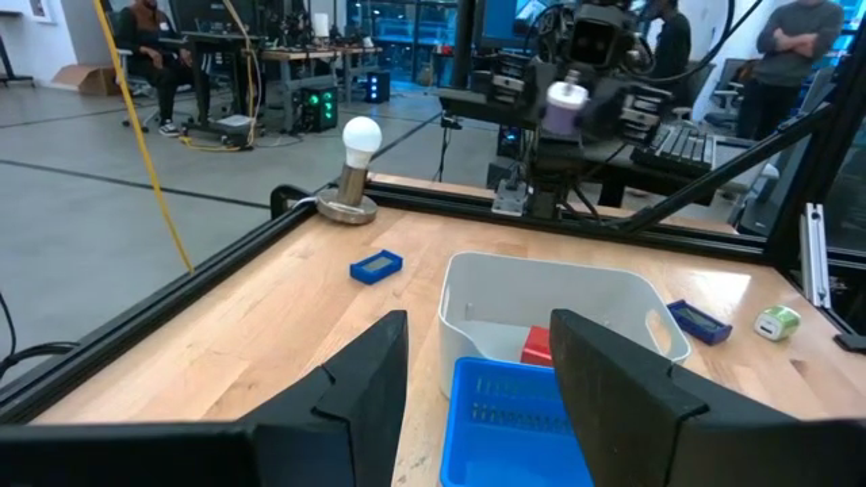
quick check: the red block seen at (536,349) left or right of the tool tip Right
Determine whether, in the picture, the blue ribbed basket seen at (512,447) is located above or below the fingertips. Below
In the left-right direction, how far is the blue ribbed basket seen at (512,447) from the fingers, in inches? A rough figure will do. 2 in right
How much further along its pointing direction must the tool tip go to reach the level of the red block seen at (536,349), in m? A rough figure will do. 0.25 m
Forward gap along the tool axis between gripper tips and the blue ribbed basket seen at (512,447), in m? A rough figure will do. 0.16 m
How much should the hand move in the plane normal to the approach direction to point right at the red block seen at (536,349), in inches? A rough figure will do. 3 in right, 7 in down
